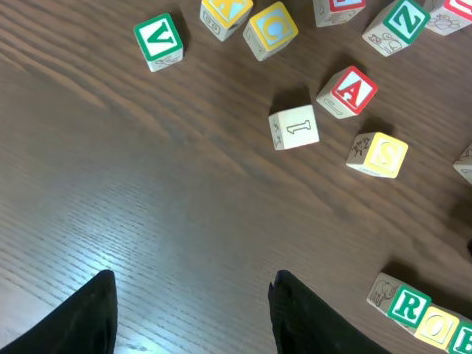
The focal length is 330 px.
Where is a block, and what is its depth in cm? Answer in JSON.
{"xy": [270, 33], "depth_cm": 25.2}
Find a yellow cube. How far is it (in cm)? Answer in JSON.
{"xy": [439, 324], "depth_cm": 26.8}
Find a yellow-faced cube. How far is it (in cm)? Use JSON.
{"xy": [379, 152], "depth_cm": 25.9}
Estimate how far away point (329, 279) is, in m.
0.295
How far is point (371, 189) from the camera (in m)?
0.292
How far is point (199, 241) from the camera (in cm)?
29.0
